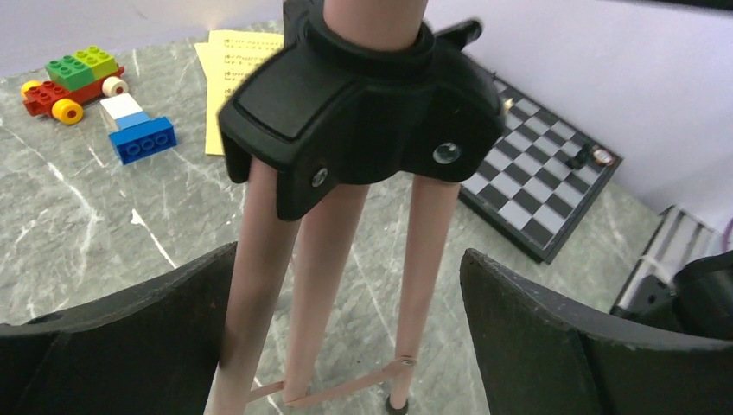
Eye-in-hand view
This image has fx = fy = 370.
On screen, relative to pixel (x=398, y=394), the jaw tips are higher.
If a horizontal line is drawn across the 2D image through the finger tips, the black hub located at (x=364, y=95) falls above it.
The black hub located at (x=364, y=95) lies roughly 9.1 cm from the fingertips.
